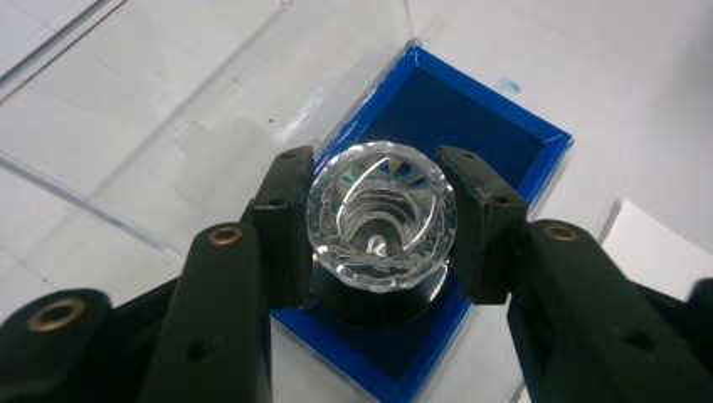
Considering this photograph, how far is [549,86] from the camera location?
18.3cm

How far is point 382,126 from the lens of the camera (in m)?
0.157

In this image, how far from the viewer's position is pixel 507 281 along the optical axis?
85 mm

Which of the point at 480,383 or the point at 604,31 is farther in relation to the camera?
the point at 604,31

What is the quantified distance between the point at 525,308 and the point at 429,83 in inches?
4.63

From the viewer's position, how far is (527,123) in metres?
0.159

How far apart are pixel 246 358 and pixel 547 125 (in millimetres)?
156

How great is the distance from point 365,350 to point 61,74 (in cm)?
19.8

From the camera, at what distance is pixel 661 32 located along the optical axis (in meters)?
0.195

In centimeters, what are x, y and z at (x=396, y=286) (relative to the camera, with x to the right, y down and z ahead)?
(0.9, 2.0, 8.5)

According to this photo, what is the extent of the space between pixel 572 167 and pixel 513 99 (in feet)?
0.140

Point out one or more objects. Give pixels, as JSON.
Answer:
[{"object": "clear faceted knob", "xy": [382, 219]}]

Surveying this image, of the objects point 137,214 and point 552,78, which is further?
point 552,78

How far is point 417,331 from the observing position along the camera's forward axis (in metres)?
0.132

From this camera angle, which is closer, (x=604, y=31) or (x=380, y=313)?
(x=380, y=313)

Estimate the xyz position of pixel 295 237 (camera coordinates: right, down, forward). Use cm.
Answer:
(-1.4, 0.8, 8.1)

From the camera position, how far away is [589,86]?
18.3 centimetres

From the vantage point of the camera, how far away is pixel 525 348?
7.4 centimetres
